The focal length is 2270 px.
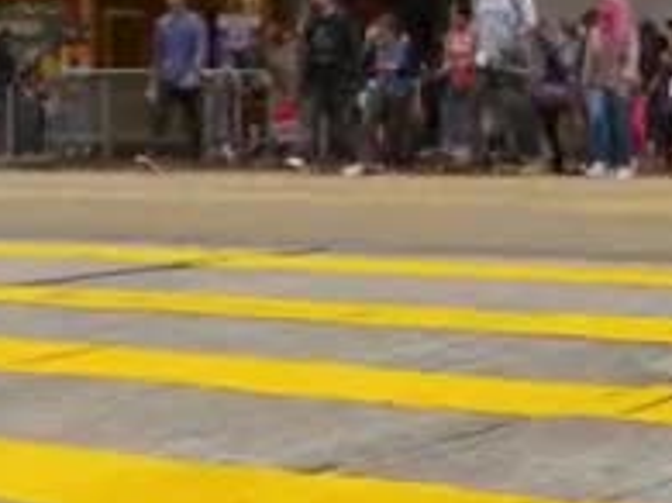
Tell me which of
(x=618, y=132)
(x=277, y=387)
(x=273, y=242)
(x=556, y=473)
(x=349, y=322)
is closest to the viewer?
(x=556, y=473)

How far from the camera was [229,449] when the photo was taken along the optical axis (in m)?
4.24

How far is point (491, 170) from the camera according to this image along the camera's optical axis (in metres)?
19.0

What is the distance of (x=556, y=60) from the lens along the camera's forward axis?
19061 mm

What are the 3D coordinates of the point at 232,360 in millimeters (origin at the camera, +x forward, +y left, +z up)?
(5484, 250, -263)

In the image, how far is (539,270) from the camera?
7.60 metres

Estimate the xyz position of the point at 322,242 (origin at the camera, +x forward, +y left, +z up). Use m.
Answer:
(8.87, 0.05, 0.03)

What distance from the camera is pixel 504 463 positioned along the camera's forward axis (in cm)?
408

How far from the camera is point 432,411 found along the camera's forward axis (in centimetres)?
467

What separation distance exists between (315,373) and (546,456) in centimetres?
116

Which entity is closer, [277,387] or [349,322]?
[277,387]

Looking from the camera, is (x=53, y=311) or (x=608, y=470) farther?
(x=53, y=311)

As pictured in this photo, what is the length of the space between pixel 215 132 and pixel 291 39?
3.78ft

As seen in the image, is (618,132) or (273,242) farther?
(618,132)

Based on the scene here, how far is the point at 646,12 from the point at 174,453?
66.3 feet

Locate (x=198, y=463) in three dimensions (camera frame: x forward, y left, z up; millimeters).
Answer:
(4101, 249, -385)

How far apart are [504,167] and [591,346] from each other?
1373cm

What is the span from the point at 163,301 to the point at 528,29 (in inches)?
504

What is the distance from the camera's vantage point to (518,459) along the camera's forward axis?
4115mm

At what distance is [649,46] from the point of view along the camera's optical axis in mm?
20199

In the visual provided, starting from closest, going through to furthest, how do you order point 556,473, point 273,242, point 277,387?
point 556,473
point 277,387
point 273,242

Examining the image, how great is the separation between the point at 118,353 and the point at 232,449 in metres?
1.47

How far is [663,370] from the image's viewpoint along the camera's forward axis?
205 inches
